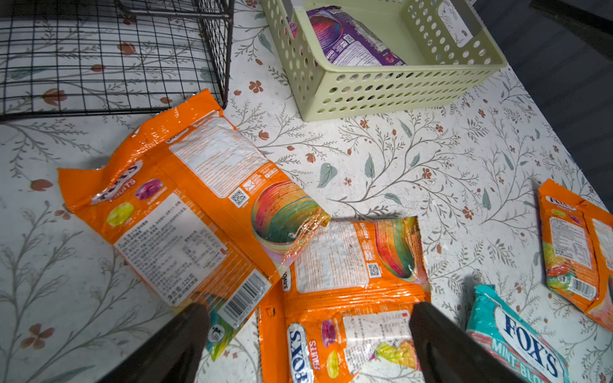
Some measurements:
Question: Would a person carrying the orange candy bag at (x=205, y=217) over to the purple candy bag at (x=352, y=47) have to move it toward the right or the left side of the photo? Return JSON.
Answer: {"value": "right"}

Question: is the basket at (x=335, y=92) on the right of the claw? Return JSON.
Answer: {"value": true}

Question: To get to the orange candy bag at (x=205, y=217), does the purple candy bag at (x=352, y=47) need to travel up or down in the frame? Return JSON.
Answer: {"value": "down"}

